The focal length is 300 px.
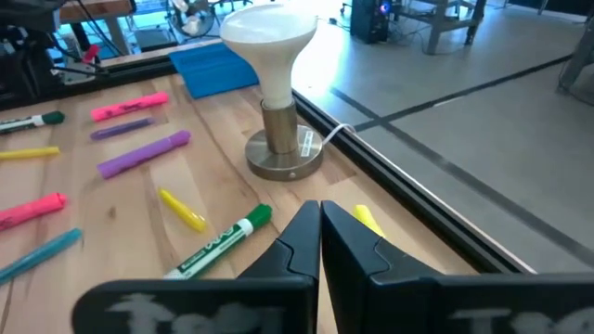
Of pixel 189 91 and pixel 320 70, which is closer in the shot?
pixel 189 91

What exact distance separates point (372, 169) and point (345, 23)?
12.878 feet

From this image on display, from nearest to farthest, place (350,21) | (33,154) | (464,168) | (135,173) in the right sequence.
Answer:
(135,173), (33,154), (464,168), (350,21)

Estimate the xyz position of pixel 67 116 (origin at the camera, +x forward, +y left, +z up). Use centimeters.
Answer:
(50.3, 38.3, 8.1)

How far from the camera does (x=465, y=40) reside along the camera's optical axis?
327.2 cm

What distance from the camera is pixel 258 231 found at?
11.88 inches

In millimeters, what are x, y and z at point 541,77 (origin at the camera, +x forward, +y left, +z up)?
(2542, -2100, 742)

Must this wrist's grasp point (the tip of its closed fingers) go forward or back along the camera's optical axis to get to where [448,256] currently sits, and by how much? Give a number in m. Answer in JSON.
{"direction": "forward", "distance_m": 0.162}

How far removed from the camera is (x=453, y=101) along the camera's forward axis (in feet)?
7.50

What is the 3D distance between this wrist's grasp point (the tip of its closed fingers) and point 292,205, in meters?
0.22

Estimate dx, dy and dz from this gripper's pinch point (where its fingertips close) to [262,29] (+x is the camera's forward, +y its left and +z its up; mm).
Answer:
(162, 40, 140)

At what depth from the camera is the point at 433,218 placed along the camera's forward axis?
0.945 ft

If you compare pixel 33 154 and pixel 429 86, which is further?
pixel 429 86

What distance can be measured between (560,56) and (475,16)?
0.89 m

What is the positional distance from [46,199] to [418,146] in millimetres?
1855

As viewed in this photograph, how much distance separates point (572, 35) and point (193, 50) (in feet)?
14.58

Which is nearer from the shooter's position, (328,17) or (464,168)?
(464,168)

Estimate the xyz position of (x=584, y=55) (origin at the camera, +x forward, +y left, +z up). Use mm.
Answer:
(2288, -2210, 835)

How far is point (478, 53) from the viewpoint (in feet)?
9.95

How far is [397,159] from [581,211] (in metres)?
0.87

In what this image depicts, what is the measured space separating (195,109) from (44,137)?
0.23m

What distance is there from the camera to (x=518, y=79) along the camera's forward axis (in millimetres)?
2545

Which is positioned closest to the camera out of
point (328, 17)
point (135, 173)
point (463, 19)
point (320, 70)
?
point (135, 173)

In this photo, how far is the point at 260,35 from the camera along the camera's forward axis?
0.27 meters

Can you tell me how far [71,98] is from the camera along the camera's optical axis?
0.56 m

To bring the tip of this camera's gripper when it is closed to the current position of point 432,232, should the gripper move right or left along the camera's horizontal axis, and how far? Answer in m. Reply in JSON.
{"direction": "right", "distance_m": 0.123}

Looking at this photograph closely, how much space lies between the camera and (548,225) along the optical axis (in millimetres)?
1355
